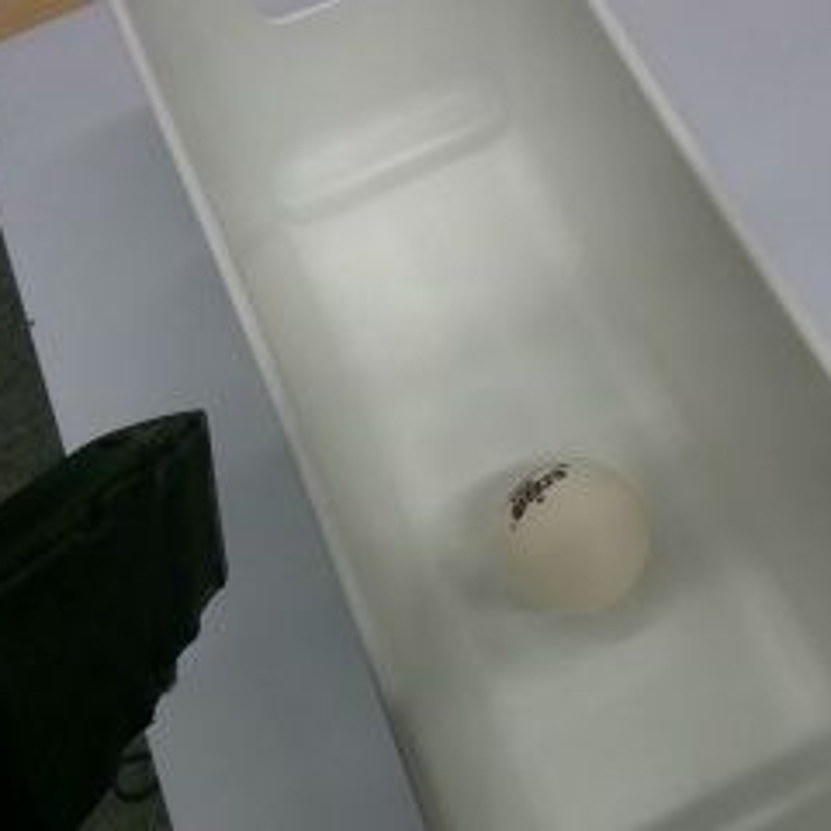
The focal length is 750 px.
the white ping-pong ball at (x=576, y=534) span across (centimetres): 4
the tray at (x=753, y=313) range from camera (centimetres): 15
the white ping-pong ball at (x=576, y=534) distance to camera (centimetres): 18
